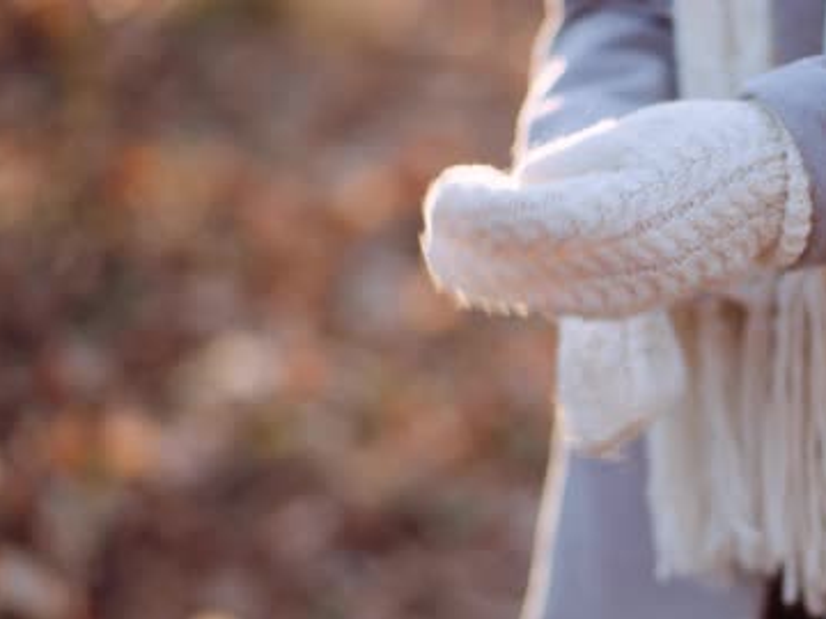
<question>What's the grasp width for the white knit mitten at (622, 212)?</question>
<answer>Something like 9.7 cm.</answer>
<question>Estimate how far from the lens the white knit mitten at (622, 212) is.</question>
<answer>Maybe 100.5 cm.</answer>
